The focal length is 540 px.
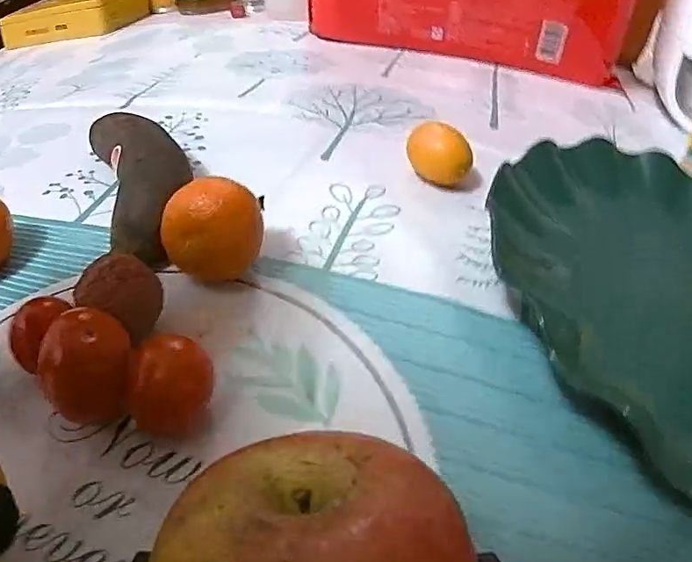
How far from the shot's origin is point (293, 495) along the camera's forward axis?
8.7 cm

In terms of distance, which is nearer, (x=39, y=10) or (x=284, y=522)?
(x=284, y=522)

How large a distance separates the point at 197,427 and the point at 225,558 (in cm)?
8.8

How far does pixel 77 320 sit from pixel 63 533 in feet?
0.206

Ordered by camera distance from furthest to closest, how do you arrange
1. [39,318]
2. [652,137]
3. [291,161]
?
[652,137] > [291,161] > [39,318]

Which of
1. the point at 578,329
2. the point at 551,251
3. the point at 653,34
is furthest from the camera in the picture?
the point at 653,34

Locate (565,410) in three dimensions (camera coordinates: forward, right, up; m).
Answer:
(0.171, 0.076, -0.041)

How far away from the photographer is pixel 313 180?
0.270 metres

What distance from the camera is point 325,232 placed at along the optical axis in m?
0.236

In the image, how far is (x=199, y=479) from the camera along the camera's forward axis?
0.312 feet

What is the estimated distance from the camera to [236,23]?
53.7 cm

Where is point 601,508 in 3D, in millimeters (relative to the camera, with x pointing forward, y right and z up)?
(143, 81, -66)

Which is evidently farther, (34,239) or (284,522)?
(34,239)

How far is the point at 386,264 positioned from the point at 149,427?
0.117 metres

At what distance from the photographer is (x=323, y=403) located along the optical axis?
167mm

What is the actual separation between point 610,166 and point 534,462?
0.626ft

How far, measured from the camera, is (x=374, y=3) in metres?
0.433

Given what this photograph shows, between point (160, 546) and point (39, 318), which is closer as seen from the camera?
point (160, 546)

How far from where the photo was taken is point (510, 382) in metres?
0.178

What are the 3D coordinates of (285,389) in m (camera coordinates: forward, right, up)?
(0.171, -0.019, -0.035)

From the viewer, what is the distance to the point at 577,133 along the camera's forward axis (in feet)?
1.170

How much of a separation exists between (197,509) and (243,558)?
16 millimetres

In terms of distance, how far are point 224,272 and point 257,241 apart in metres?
0.017
